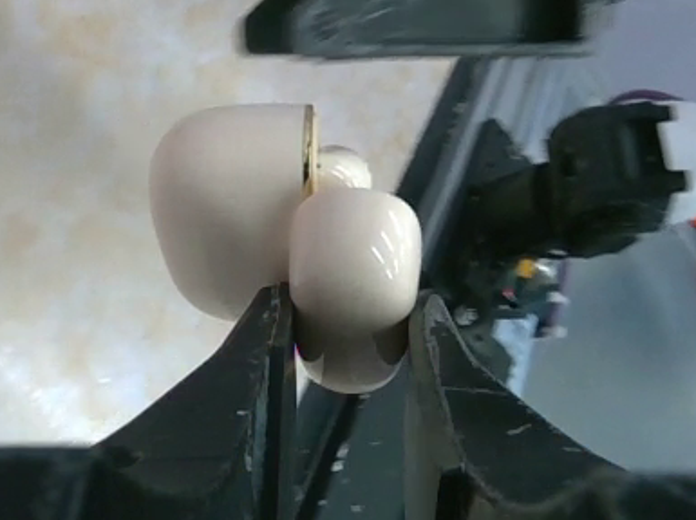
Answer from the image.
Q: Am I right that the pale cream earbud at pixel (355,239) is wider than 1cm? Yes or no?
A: Yes.
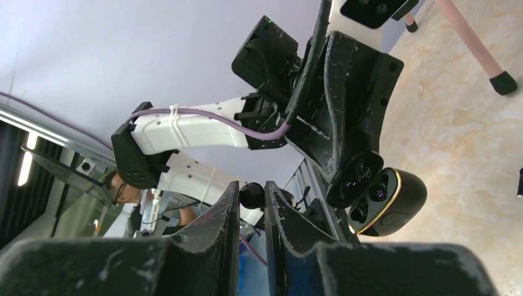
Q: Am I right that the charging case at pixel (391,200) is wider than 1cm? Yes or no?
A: Yes.
